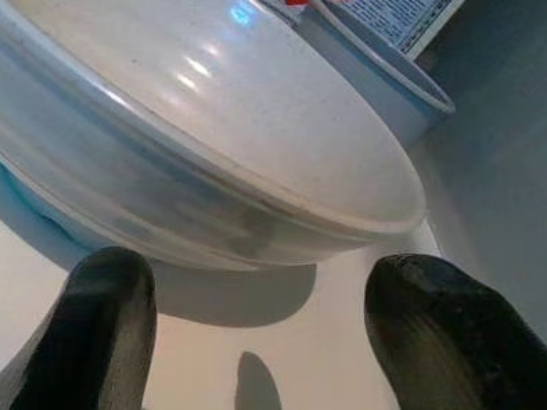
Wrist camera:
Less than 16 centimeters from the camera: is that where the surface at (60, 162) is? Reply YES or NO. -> YES
